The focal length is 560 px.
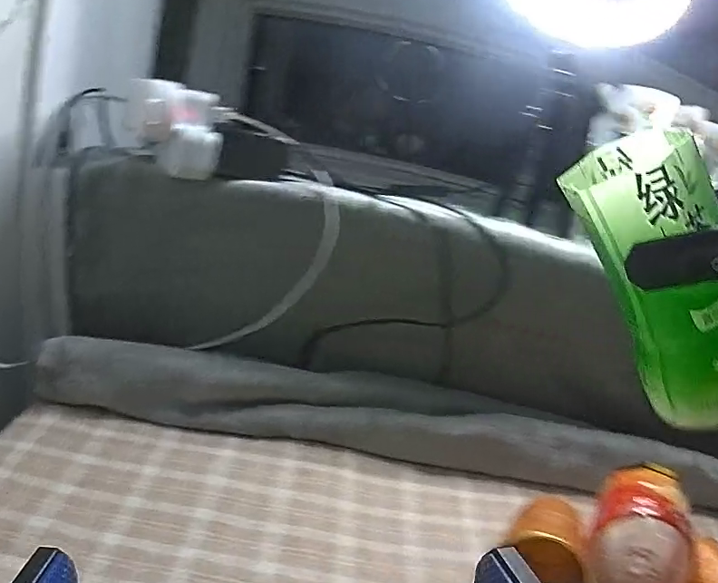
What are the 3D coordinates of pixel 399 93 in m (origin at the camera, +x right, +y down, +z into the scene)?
(0.099, -0.442, 1.191)

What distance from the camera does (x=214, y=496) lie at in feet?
1.152

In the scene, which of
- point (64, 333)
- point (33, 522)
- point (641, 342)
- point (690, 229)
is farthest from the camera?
point (64, 333)

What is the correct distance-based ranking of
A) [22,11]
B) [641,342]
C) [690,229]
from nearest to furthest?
1. [690,229]
2. [641,342]
3. [22,11]

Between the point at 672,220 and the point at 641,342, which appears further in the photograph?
the point at 641,342

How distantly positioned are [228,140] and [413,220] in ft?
0.533

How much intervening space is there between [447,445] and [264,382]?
160 mm

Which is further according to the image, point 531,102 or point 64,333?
point 531,102

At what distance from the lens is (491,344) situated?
0.480 metres

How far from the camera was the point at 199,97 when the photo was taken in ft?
1.416

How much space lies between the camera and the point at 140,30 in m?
0.626

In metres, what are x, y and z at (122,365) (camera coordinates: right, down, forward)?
(-0.187, 0.055, 0.414)

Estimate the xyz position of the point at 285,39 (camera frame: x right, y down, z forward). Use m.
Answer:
(-0.142, -0.564, 1.143)

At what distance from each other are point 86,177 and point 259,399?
241mm

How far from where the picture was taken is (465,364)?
0.484m

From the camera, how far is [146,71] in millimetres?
681

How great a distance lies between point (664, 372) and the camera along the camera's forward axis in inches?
7.84

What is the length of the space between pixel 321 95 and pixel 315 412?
91.7cm

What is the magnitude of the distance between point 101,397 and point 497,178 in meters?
1.044

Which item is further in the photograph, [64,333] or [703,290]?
[64,333]

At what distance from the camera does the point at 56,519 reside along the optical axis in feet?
0.948

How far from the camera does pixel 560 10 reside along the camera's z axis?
499 millimetres

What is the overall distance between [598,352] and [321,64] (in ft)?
3.030
